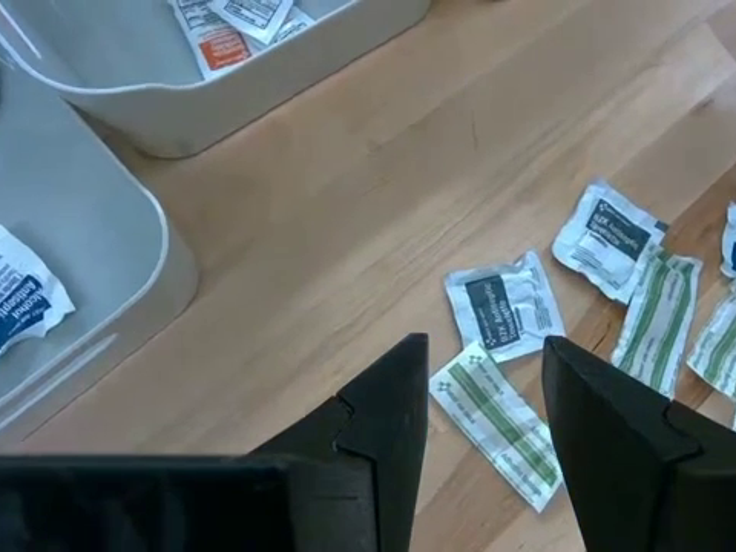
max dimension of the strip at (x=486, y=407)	8.4cm
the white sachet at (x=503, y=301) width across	5.4cm
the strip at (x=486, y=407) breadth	3.3cm
